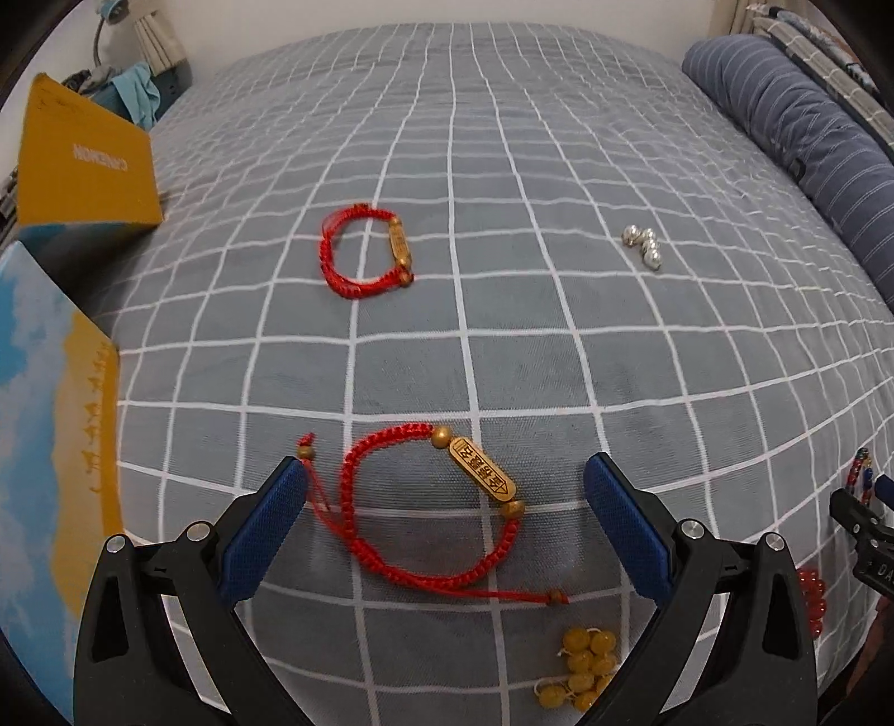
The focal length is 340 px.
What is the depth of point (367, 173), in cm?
22.7
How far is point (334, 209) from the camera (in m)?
0.200
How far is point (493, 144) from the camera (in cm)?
25.5
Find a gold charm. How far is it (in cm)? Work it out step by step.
Position in the image: (467, 454)
Edge pixels: (451, 439), (512, 499)
Size in the image = √((512 − 451)² + (499 − 439)²) = 86 px
Actual size ≈ 3.1 cm
Distance = focal length × actual size ÷ size in the image = 340 × 3.1 ÷ 86 = 12.3 cm
